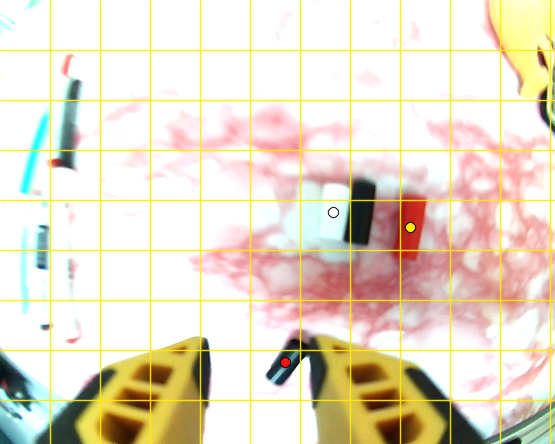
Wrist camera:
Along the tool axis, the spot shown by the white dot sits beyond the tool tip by 8.7 cm.
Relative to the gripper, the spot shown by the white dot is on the right.
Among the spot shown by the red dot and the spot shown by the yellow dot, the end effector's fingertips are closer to the spot shown by the red dot.
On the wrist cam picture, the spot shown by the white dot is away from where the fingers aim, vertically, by 0.8 cm up.
